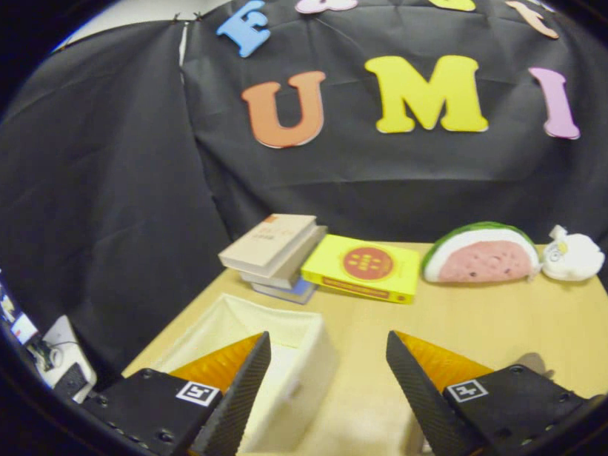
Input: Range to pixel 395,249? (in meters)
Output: From the viewpoint of this photo, pixel 395,249 is 0.583 m away.
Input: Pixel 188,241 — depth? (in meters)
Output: Pixel 188,241 has a depth from the camera of 0.990 m.
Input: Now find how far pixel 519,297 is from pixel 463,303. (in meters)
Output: The distance separating pixel 463,303 and pixel 519,297 is roughly 0.154 m.
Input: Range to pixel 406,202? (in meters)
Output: From where the picture was taken, pixel 406,202 is about 0.746 m away.
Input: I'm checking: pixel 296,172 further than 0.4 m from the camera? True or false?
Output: True
